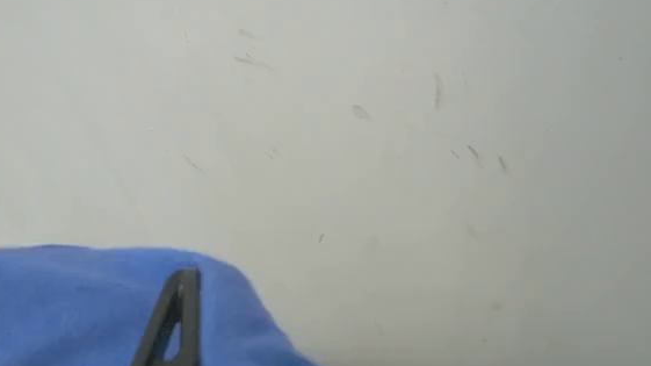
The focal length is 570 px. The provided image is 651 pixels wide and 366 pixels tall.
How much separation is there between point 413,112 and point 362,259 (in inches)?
6.78

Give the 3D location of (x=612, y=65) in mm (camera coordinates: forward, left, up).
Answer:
(412, -180, 74)

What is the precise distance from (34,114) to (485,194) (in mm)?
510

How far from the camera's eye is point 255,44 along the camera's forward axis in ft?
1.619

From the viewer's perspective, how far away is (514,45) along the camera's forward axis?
42.5cm

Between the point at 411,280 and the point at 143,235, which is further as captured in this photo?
the point at 143,235

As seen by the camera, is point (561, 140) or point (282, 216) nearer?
point (561, 140)

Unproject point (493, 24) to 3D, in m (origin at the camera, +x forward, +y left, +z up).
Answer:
(0.423, -0.110, 0.106)

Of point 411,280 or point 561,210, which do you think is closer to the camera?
point 561,210

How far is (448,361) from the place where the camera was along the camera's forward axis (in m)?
0.616

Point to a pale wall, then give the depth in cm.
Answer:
(396,30), 44.7 cm

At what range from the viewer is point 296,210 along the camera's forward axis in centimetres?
58.2

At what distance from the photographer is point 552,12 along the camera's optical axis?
406 millimetres

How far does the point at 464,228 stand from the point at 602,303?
122mm

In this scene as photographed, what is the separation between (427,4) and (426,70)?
0.050m

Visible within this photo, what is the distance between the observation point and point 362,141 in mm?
510

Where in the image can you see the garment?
(24, 342)

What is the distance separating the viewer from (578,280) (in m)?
0.508

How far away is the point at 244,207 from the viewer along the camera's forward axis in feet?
1.984
